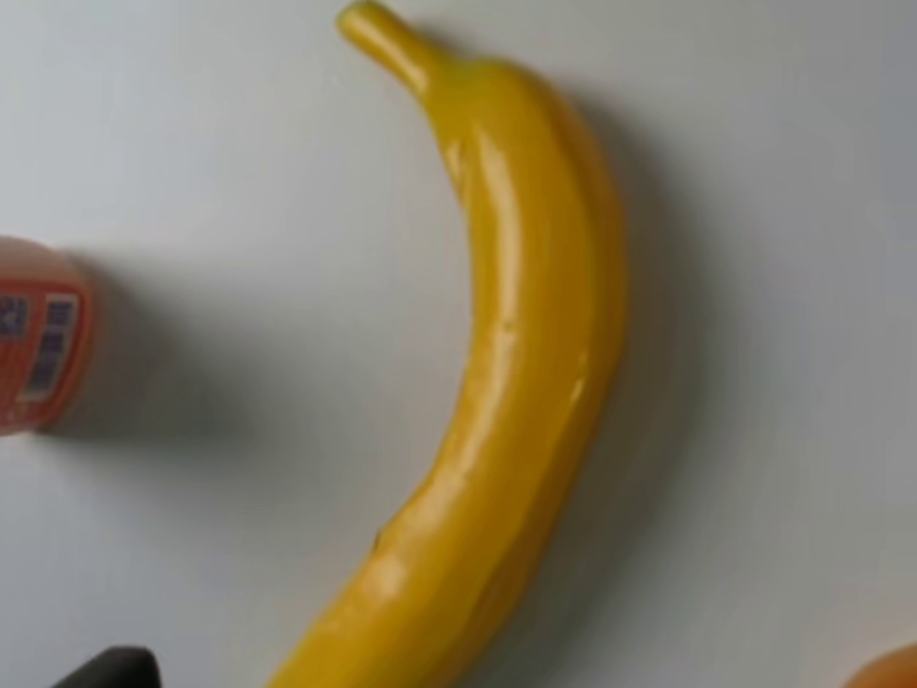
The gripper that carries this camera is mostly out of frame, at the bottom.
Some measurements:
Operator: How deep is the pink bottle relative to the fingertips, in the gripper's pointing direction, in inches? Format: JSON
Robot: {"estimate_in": 5.7}
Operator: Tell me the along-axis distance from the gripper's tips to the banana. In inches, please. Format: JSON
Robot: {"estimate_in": 3.6}
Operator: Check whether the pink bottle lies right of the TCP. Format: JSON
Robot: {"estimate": false}
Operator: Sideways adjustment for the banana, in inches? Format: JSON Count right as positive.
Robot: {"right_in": -0.9}
